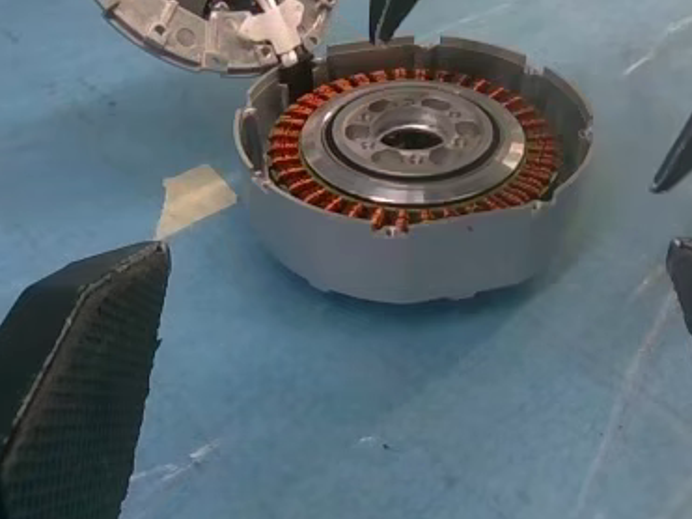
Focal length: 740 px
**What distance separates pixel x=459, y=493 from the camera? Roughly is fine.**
around 148 mm

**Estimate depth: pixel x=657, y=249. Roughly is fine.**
around 199 mm

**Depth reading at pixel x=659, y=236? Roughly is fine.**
around 203 mm

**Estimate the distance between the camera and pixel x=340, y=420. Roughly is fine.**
around 162 mm

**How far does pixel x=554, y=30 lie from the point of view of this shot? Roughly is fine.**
around 304 mm

